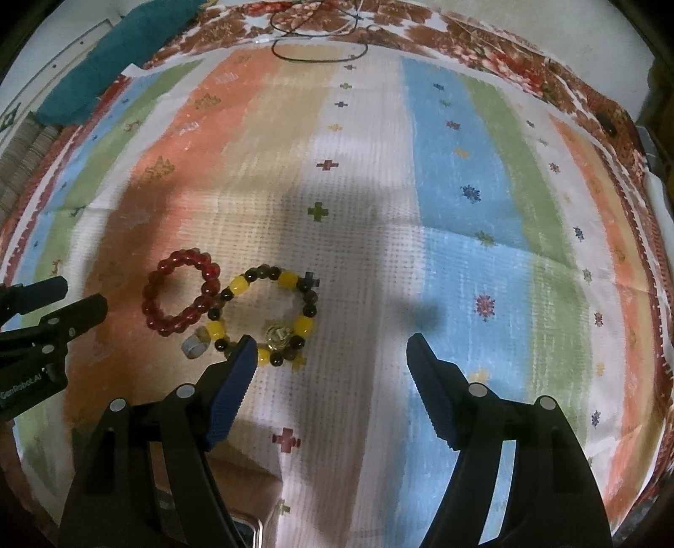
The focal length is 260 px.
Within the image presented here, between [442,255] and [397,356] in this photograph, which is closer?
[397,356]

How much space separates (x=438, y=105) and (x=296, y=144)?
0.694 ft

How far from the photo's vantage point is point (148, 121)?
0.855 feet

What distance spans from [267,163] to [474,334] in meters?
0.234

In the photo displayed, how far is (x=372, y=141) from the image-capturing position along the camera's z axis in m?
0.240

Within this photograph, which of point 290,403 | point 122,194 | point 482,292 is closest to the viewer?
point 290,403

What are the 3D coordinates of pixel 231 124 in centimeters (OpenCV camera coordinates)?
(-12.2, -17.6, 24.8)

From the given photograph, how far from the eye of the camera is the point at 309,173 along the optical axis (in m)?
0.220

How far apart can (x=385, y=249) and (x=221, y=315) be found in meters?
0.132

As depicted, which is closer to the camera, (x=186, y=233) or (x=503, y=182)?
(x=186, y=233)

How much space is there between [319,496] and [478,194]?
0.295 m

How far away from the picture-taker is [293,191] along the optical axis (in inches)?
8.34

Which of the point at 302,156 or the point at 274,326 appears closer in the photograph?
the point at 274,326

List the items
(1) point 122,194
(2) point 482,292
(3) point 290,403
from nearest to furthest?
(3) point 290,403, (2) point 482,292, (1) point 122,194

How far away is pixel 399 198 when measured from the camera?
0.698 ft

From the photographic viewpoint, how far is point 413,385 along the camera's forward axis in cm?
16.2

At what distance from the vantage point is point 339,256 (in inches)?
7.61

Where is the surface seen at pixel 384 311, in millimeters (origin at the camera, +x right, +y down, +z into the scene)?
(34, 25, 179)

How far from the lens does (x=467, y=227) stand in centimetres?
20.5

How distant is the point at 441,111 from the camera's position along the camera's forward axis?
0.274m

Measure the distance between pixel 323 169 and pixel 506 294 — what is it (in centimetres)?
19.7

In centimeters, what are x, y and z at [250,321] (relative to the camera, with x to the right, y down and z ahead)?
(-6.1, 3.3, 17.6)

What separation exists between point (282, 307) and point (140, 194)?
0.207m
